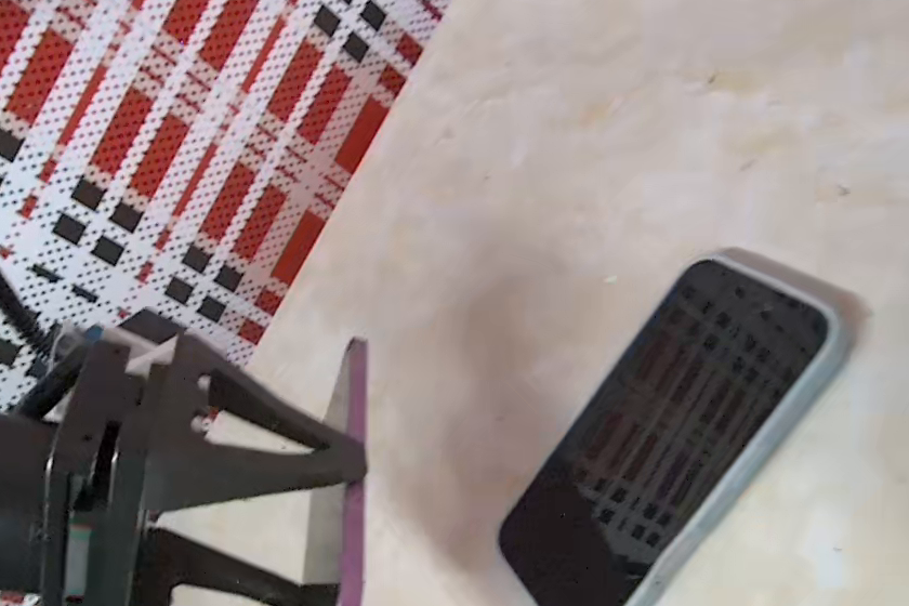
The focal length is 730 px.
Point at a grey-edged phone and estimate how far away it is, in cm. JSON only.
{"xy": [737, 351], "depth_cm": 26.9}
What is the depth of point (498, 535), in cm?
32.3
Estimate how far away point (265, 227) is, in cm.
66.6
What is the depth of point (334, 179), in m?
0.680
